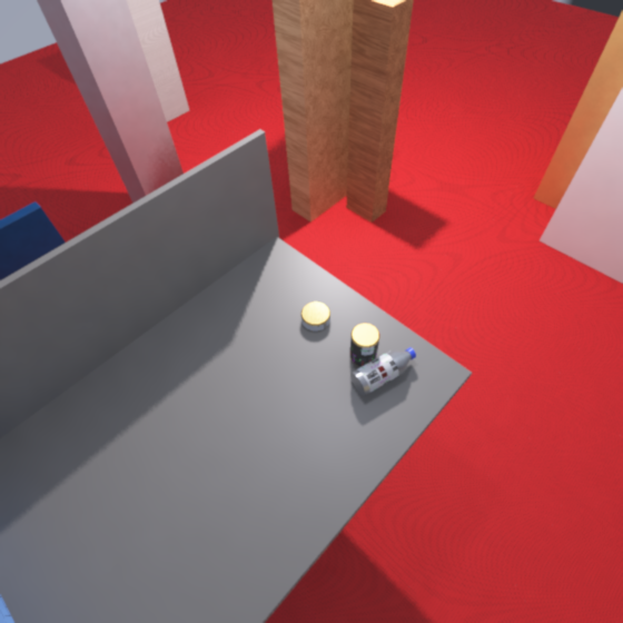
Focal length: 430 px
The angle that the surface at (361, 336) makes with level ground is 1 degree.
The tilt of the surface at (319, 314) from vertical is 90 degrees.
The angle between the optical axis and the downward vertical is 36 degrees.
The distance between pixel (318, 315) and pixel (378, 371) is 25.1 centimeters.
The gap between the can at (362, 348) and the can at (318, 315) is 10.0 centimeters.
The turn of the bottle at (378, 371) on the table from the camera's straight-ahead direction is 63 degrees.
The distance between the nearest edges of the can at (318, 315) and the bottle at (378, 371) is 17.4 centimeters.
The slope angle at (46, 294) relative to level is 90 degrees.
